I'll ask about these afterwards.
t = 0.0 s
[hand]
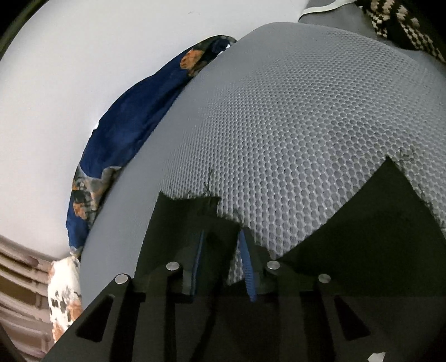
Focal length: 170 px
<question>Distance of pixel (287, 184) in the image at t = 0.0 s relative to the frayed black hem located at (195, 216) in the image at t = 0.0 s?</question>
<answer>8.7 cm</answer>
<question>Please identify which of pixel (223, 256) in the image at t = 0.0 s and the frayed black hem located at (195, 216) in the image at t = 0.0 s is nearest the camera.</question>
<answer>pixel (223, 256) in the image at t = 0.0 s</answer>
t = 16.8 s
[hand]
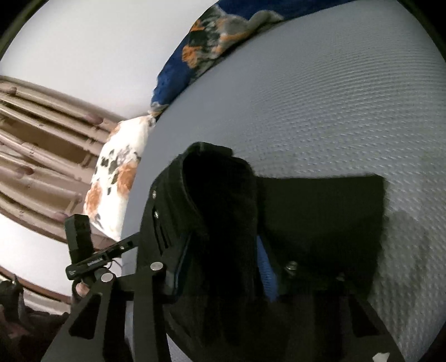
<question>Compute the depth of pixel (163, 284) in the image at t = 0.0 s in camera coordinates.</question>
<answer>6.8 cm</answer>
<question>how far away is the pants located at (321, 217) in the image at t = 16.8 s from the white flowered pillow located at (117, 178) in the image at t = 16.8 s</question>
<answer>79.4 cm</answer>
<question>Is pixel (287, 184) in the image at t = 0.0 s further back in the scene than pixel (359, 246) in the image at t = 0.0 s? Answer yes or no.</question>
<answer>yes</answer>
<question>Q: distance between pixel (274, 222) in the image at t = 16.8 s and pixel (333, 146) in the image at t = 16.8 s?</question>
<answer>7.2 cm</answer>
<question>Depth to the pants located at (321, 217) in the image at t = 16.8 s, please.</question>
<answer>9.8 cm</answer>
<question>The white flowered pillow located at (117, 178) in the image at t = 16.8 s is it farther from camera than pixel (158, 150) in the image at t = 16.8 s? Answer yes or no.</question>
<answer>yes</answer>
